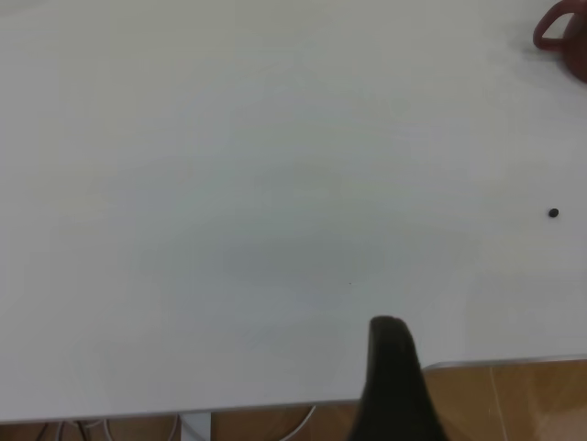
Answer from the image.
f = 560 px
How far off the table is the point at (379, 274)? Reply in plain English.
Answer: It's 0.000 m up.
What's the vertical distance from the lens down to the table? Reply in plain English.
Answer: The camera is at 0.471 m.
